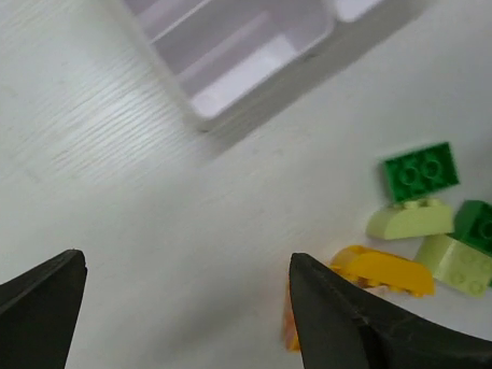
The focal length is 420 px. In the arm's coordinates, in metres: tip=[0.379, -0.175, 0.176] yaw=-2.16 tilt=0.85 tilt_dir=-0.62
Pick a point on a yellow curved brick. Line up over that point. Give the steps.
Yellow curved brick: pixel (415, 218)
Spot straight below the gripper: (187, 230)
Offset right in the image ≈ 0.153 m
Offset up in the image ≈ 0.010 m
Image right, in the arm's axes = (cos(yaw), sin(yaw)) = (cos(-2.16), sin(-2.16)) = (-0.556, -0.831)
Image up, in the arm's axes = (-sin(yaw), cos(yaw)) = (0.831, -0.556)
Move = offset right * image right + offset up * image up = 0.153 * (-0.556, -0.831) + 0.010 * (0.831, -0.556) = (-0.077, -0.133) m
Target = tip + move = (0.379, -0.175) + (-0.077, -0.133) = (0.302, -0.308) m
Distance to move = sqrt((-0.077)^2 + (-0.133)^2) = 0.154 m
Lined up already (within 0.02 m)? 0.154 >= 0.02, so no
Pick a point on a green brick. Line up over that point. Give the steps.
Green brick: pixel (417, 173)
Spot straight below the gripper: (187, 230)
Offset right in the image ≈ 0.159 m
Offset up in the image ≈ 0.041 m
Image right, in the arm's axes = (cos(yaw), sin(yaw)) = (cos(-2.16), sin(-2.16)) = (-0.556, -0.831)
Image up, in the arm's axes = (-sin(yaw), cos(yaw)) = (0.831, -0.556)
Move = offset right * image right + offset up * image up = 0.159 * (-0.556, -0.831) + 0.041 * (0.831, -0.556) = (-0.054, -0.155) m
Target = tip + move = (0.379, -0.175) + (-0.054, -0.155) = (0.325, -0.330) m
Distance to move = sqrt((-0.054)^2 + (-0.155)^2) = 0.164 m
Lined up already (within 0.02 m)? 0.164 >= 0.02, so no
